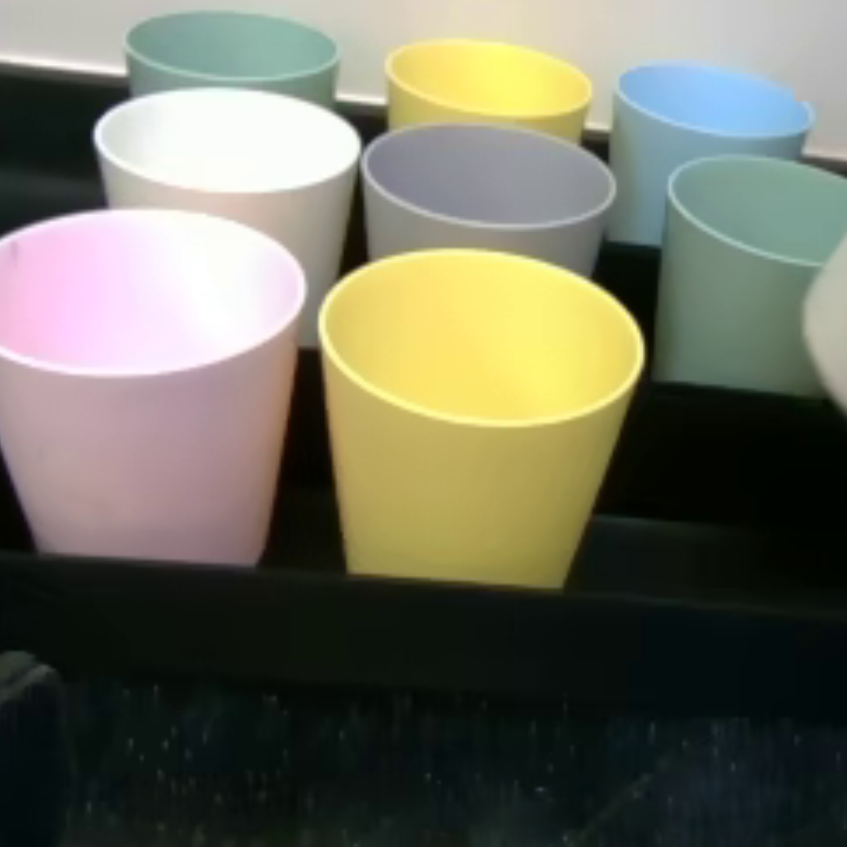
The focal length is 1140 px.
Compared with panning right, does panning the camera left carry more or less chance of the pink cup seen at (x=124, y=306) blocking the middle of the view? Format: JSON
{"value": "more"}

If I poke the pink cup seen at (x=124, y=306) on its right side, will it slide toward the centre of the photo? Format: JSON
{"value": "no"}

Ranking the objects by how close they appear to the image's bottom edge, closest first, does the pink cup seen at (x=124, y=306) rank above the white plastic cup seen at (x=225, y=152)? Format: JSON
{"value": "yes"}

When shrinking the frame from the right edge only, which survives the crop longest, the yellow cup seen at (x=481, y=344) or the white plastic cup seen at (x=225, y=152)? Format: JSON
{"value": "the white plastic cup"}

